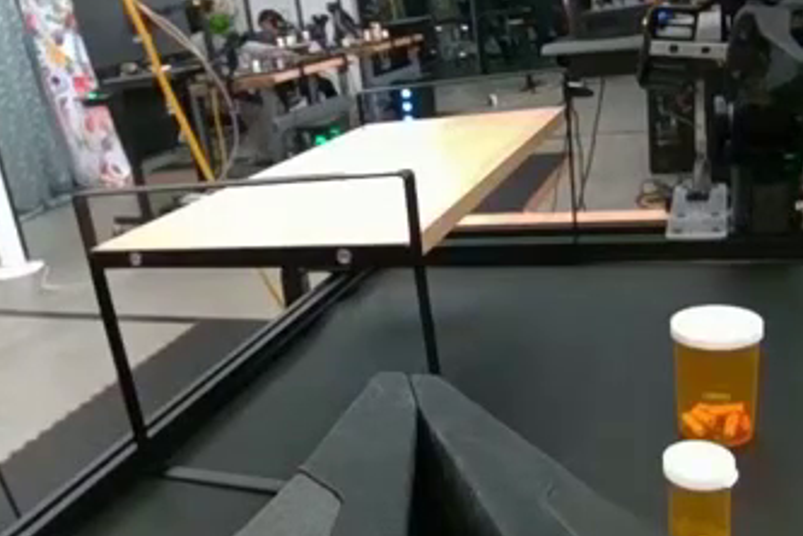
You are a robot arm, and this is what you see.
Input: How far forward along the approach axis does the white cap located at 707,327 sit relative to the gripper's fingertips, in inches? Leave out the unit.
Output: 11.3
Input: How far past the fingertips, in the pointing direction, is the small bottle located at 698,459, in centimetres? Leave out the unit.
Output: 17.6
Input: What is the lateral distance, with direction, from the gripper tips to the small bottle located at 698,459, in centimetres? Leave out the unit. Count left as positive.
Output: -13.7
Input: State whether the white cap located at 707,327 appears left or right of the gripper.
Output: right
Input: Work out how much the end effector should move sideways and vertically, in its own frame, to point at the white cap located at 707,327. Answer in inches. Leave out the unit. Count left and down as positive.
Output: [-7.5, 4.3]
